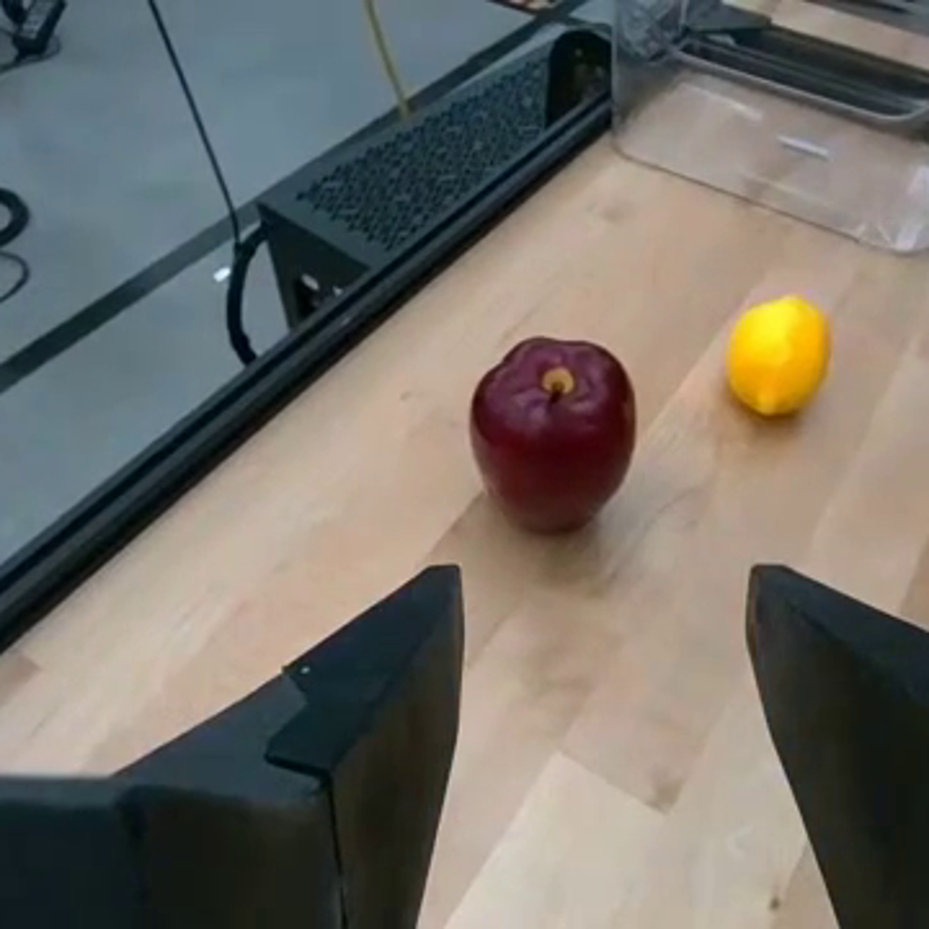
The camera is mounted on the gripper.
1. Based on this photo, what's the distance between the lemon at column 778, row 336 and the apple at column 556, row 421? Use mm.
147
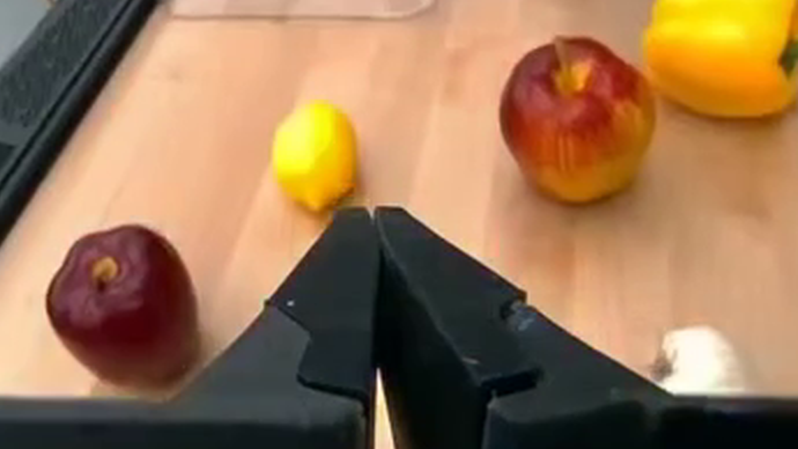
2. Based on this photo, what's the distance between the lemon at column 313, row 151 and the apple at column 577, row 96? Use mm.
145
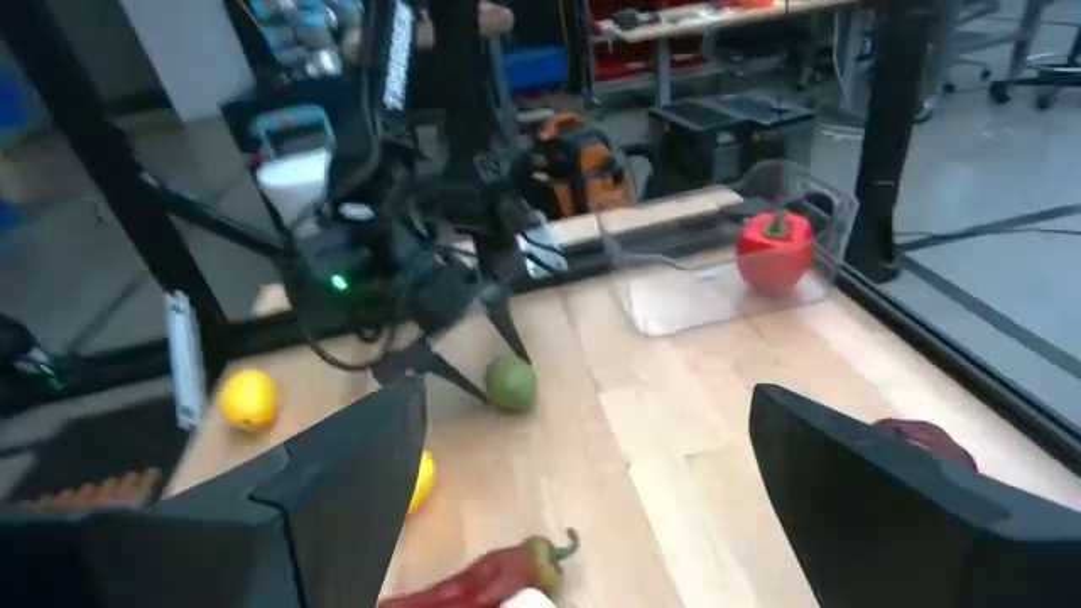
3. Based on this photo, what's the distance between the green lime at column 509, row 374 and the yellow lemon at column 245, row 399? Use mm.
273
